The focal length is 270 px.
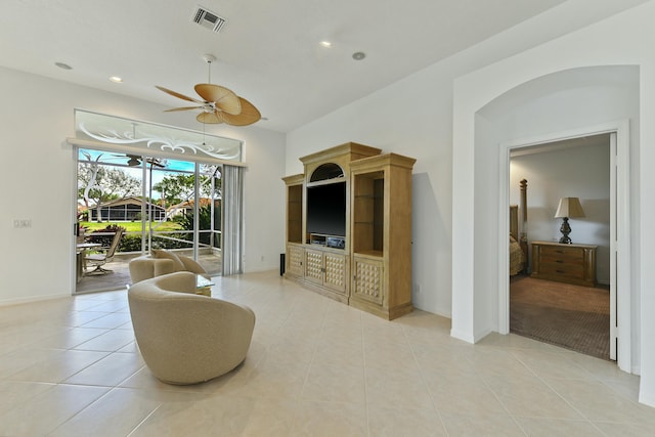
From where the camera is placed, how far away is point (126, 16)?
110 inches

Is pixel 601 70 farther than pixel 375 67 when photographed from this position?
No

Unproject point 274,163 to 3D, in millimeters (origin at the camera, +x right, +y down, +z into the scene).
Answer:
(-1272, -1334, 6578)

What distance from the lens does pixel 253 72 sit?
3.89 meters

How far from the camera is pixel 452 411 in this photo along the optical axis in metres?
1.83

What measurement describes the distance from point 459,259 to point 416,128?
6.50ft

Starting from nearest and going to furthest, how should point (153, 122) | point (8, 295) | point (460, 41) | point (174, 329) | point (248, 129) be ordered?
point (174, 329) → point (460, 41) → point (8, 295) → point (153, 122) → point (248, 129)

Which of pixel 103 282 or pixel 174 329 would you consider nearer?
pixel 174 329

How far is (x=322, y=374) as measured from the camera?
2264 mm

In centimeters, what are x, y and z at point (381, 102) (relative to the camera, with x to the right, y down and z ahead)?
(87, -188, 443)

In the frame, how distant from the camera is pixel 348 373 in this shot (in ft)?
7.48

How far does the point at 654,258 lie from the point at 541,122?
1.64 meters

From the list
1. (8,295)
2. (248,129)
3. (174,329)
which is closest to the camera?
(174,329)

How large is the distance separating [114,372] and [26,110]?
169 inches

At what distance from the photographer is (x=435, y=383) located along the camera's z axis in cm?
214

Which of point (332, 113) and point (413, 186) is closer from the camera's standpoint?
point (413, 186)

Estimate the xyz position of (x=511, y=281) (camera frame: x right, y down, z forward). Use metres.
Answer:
(3.70, 1.28, 5.48)

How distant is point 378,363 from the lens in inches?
95.7

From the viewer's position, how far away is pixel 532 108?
2.95 meters

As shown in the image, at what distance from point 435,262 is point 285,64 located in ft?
11.0

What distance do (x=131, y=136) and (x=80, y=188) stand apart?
1201mm

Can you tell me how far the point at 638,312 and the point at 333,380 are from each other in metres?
2.60

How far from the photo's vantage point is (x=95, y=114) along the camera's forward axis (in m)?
4.55
